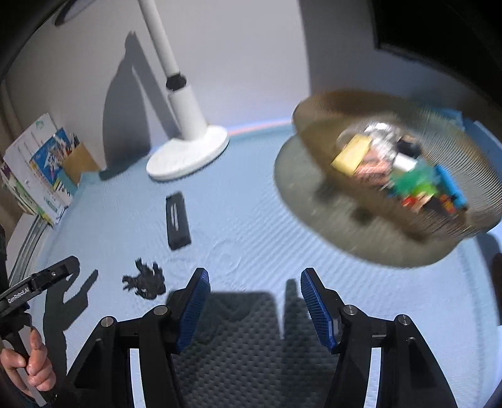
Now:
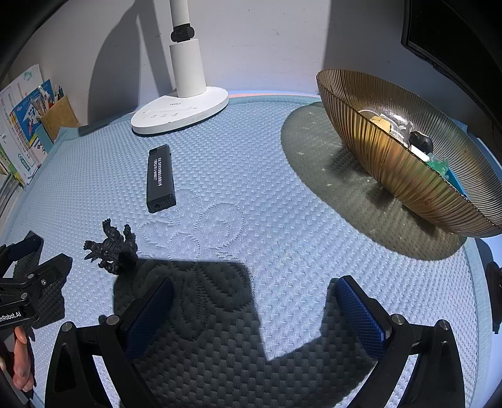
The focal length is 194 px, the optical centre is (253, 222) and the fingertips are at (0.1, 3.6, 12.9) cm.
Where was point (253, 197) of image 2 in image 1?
[250, 232]
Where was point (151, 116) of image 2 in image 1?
[163, 163]
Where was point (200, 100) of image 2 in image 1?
[202, 144]
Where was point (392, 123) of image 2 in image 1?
[377, 135]
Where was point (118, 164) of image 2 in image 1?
[140, 208]
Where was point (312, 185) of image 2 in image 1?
[300, 214]
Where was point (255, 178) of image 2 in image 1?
[253, 214]
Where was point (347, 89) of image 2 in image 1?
[330, 111]
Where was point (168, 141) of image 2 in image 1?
[181, 187]
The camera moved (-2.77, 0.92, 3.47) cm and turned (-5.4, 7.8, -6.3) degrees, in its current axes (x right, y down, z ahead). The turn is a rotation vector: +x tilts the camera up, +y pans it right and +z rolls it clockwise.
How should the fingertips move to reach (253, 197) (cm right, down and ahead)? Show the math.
In image 1: (250, 232)
Lens distortion: small
With the camera's turn undone = (250, 232) rotated by (5.4, -7.8, 6.3) degrees = (223, 212)
Disparity in x = 223 − 253 = -30 px
Pixels from centre = 223 − 253 = -30 px
Depth = (focal length × move right − pixels from centre × move ahead) ÷ disparity = (194 × (-2.77) − (-30) × 3.47) ÷ (-30) = (-537.38 − (-104.1)) ÷ (-30) = -433.28 ÷ (-30) = 14.4 cm
Right of the camera = (x − centre x) × depth ÷ focal length = (253 − 253) × 14.4 ÷ 194 = 0.0 cm
Down from the camera = (y − centre y) × depth ÷ focal length = (197 − 222) × 14.4 ÷ 194 = -1.9 cm
Offset = (right, down, depth) − fingertips = (0.0, -1.9, 14.4) − (0.1, 3.6, 12.9) = (-0.1, -5.5, 1.5) cm
Between the fingers? no
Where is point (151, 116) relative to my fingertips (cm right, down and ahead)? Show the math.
In image 1: (163, 163)
Lens distortion: too large to triangulate
Estimated depth ≈ 21.9 cm
Right of the camera ≈ -14.6 cm
Down from the camera ≈ -15.0 cm
Offset = (right, down, depth) − fingertips = (-14.6, -15.0, 21.9) − (0.1, 3.6, 12.9) = (-14.7, -18.6, 9.0) cm
Between the fingers? no
